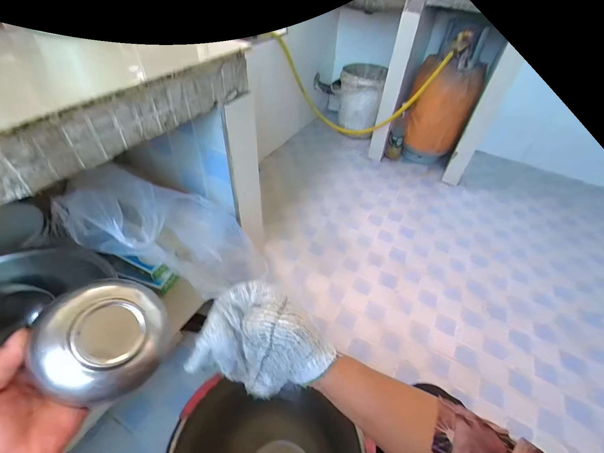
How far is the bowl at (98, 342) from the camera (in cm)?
27.0
